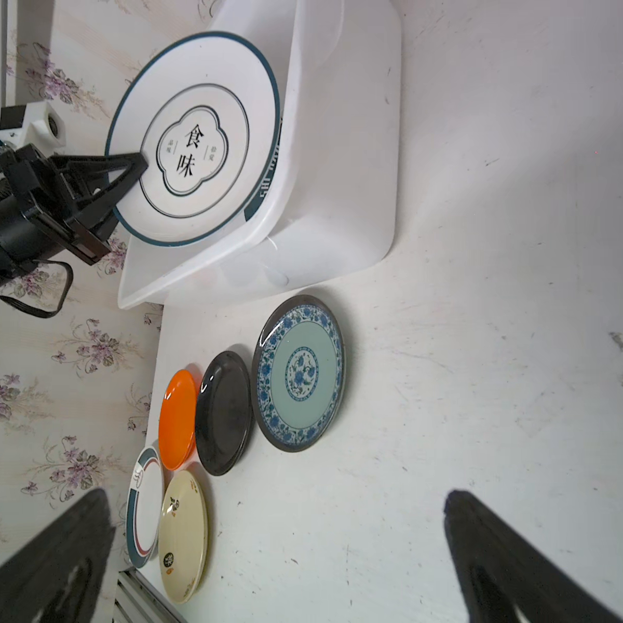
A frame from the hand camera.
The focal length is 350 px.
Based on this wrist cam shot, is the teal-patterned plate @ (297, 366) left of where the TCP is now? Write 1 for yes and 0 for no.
0
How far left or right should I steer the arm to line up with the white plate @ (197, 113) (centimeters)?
left by 7.2 centimeters
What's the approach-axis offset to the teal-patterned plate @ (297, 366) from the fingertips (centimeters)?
approximately 25.7 centimeters
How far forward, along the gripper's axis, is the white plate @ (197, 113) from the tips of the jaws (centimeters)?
approximately 30.6 centimeters
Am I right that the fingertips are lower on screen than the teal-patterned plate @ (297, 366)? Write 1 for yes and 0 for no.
1
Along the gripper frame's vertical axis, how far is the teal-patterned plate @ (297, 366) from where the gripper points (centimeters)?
down by 13.7 centimeters
